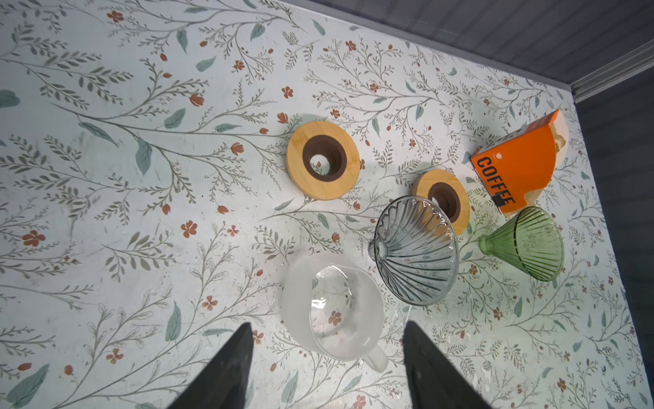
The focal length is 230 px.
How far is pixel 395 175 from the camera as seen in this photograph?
360 millimetres

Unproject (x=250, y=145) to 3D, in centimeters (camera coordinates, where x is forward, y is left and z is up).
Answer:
(29.7, 9.9, 7.2)

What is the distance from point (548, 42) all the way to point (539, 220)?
16.52 inches

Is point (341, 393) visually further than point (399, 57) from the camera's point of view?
No

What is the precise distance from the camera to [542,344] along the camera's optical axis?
0.385m

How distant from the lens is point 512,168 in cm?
36.8

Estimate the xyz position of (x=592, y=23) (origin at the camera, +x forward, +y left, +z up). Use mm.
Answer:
(454, -525, 337)

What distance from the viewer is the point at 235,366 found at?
0.076m

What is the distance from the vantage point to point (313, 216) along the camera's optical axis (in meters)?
0.305

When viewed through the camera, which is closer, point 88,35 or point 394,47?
point 88,35

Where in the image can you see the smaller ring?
(444, 200)

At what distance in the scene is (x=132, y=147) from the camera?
0.255 metres

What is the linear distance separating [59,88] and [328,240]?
0.333 meters

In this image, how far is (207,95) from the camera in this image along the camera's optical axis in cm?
29.1

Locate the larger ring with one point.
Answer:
[323,160]

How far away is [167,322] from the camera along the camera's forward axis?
9.22 inches

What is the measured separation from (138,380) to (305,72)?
393 millimetres

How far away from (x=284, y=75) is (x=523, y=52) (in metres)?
0.561

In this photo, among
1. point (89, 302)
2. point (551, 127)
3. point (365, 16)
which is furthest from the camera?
point (365, 16)
